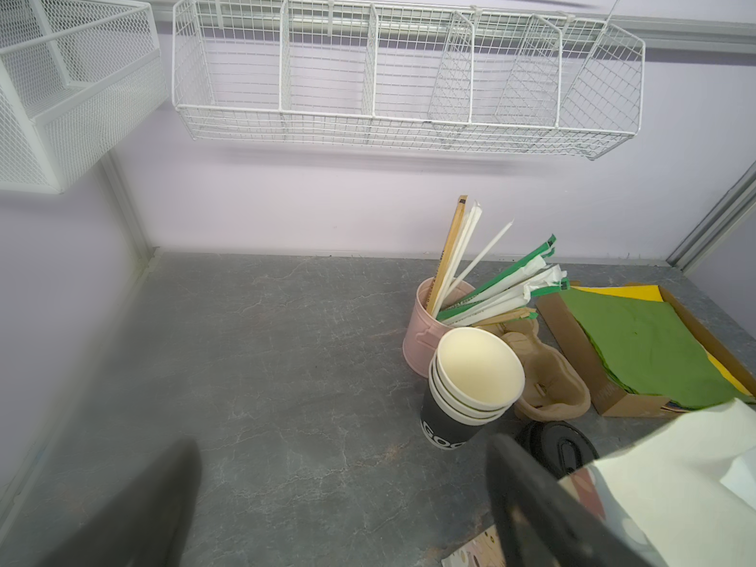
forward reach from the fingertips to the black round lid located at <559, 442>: 20 cm.
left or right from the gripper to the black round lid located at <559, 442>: Right.
